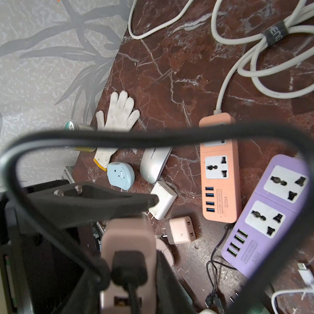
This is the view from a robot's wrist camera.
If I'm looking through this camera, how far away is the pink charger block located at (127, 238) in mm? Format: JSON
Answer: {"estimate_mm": 77}
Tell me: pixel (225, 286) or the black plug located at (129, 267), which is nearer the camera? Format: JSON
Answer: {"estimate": "black plug located at (129, 267)"}
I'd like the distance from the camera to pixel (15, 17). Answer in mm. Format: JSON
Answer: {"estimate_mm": 360}
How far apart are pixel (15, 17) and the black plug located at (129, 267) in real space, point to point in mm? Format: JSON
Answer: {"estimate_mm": 550}
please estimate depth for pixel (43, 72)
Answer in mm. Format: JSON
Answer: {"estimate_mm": 450}
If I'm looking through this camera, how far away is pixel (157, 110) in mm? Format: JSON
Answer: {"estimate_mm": 416}
